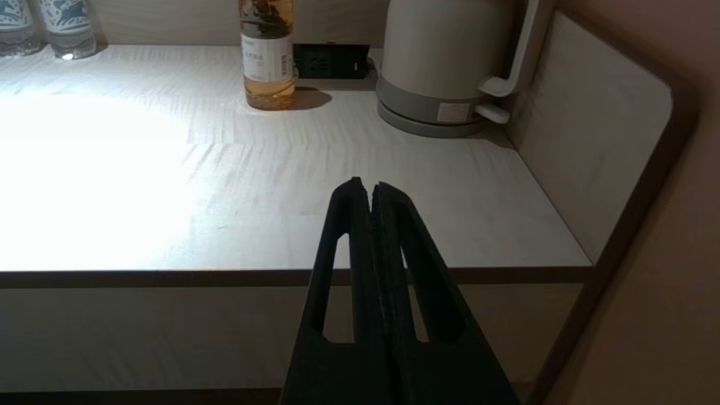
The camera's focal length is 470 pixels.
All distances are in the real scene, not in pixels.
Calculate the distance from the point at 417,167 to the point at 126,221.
Approximately 11.5 in
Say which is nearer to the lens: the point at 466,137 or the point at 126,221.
The point at 126,221
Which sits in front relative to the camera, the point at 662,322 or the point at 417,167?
The point at 662,322
